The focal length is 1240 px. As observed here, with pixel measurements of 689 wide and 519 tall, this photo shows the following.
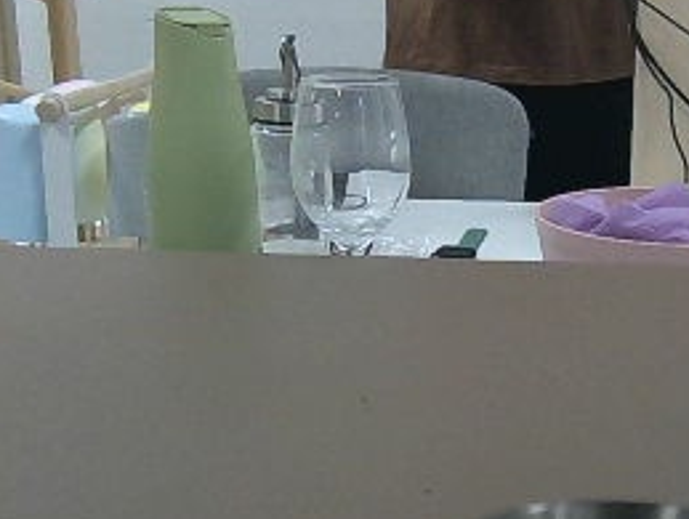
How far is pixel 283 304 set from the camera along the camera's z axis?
0.623 m

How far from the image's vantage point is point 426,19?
1656 millimetres

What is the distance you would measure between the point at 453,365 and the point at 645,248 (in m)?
0.277

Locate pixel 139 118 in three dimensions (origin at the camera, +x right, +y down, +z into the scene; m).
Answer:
(-0.136, -0.094, 0.868)

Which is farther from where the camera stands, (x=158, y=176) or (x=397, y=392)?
(x=158, y=176)

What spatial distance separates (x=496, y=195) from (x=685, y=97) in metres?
0.262

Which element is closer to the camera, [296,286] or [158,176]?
[296,286]

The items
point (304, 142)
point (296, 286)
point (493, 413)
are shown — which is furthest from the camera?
point (304, 142)

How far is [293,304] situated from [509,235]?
628 millimetres

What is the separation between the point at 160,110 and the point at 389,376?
0.325 metres

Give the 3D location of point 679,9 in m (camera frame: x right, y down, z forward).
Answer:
(0.334, -0.251, 1.226)

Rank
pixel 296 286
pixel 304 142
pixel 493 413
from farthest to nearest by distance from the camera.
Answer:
pixel 304 142 → pixel 296 286 → pixel 493 413

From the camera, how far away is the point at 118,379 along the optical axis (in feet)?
1.723

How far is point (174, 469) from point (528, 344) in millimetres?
189

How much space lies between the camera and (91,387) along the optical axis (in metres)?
0.515

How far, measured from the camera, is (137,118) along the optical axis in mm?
869

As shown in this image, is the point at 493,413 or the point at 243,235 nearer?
the point at 493,413

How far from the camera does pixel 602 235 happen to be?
79.9 cm

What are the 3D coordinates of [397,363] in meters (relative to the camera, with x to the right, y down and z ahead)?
(0.023, 0.045, 0.534)

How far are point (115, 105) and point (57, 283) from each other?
31.3 cm

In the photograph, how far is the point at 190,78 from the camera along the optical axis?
2.514ft

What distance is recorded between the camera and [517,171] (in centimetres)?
140.2

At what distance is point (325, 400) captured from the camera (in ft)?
1.618
